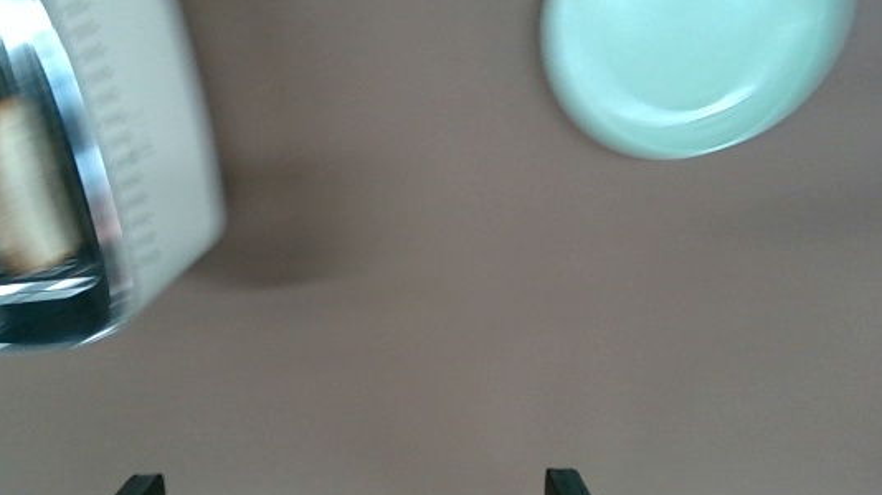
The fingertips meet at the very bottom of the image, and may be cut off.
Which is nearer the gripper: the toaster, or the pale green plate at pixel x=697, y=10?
The toaster.
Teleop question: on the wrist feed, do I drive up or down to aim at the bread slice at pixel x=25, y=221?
Up.
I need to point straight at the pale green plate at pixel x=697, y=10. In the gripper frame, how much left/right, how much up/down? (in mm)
227 mm to the right / 206 mm up.
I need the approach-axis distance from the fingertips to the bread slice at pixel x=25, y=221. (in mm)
197 mm.
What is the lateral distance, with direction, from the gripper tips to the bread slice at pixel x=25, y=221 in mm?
200 mm to the left.
